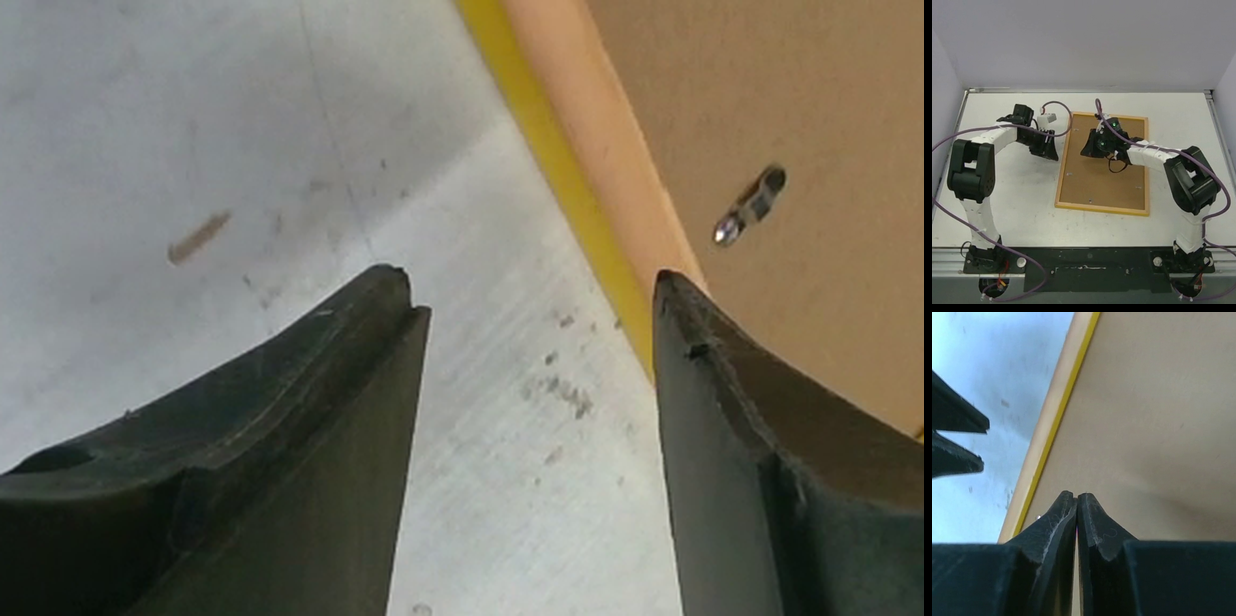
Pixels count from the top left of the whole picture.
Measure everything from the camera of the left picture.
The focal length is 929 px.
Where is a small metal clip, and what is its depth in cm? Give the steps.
Position in the image: (747, 204)
Opposite edges: (717, 245), (784, 172)
Size in pixels = √((784 - 717)² + (245 - 172)²) = 99 px
True size ≈ 2.4 cm
Distance from the camera = focal length × true size / size in pixels = 929 × 2.4 / 99 = 22.5 cm
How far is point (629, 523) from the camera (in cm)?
24.3
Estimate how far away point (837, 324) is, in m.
0.248
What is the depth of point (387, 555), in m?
0.125
